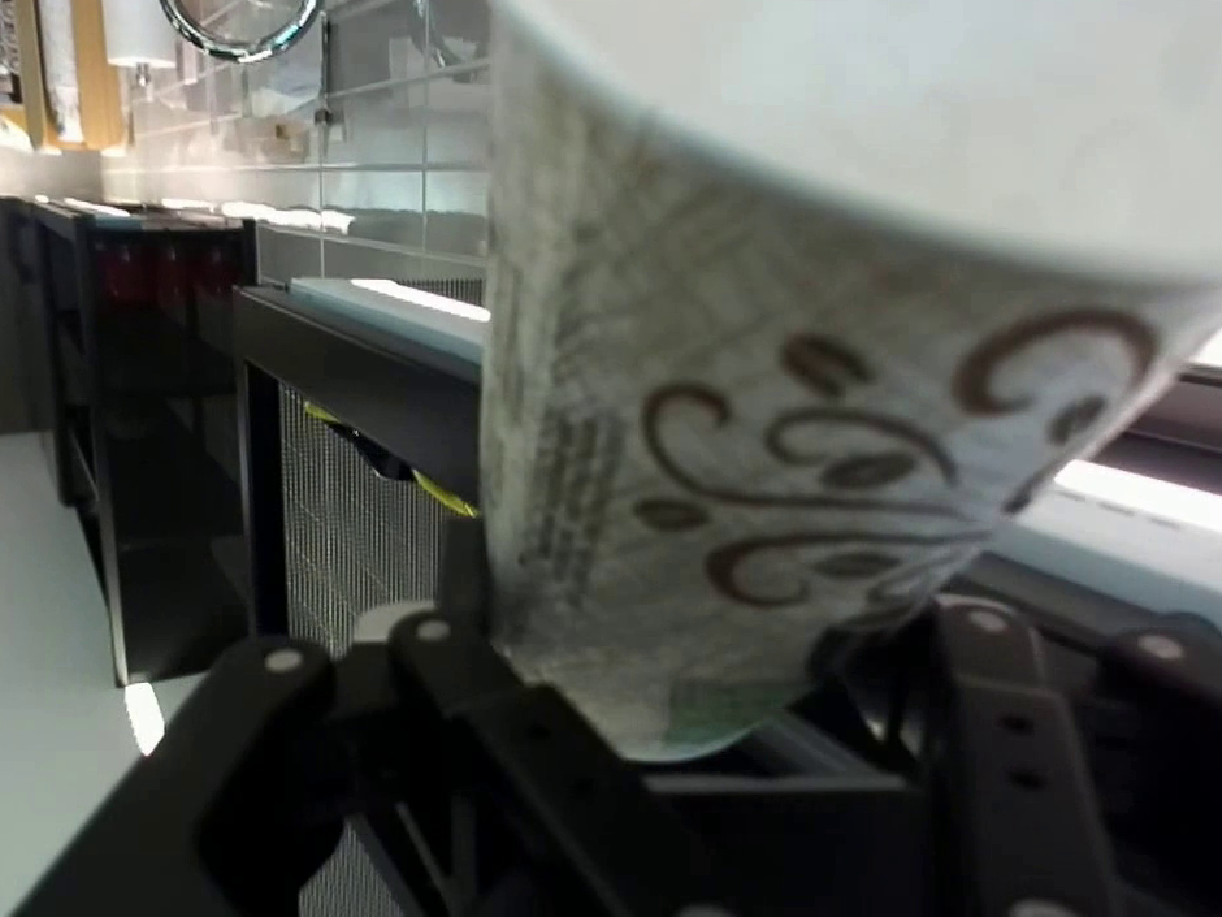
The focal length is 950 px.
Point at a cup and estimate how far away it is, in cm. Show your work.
Position in the image: (758, 423)
Endpoints: (484, 370), (1178, 370)
Size in pixels = 1178 − 484 = 694 px
Actual size ≈ 6.5 cm
Depth = focal length × actual size / size in pixels = 950 × 6.5 / 694 = 8.9 cm
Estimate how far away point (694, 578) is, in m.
0.104
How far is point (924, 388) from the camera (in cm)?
7.6
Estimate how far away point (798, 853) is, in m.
0.086
